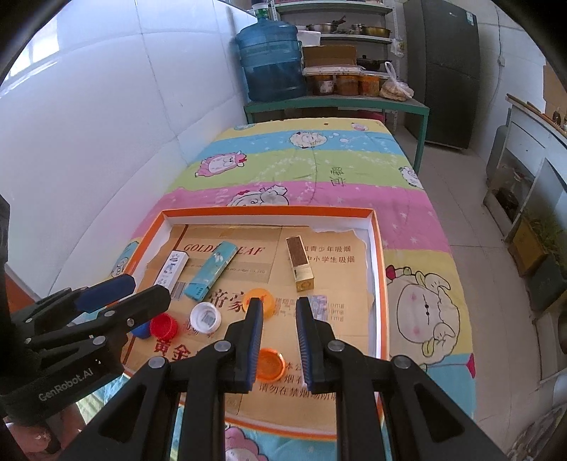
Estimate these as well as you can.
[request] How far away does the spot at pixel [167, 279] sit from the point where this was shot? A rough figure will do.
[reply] 0.23 meters
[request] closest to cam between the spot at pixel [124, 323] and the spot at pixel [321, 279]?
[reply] the spot at pixel [124, 323]
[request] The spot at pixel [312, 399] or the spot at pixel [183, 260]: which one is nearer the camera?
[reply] the spot at pixel [312, 399]
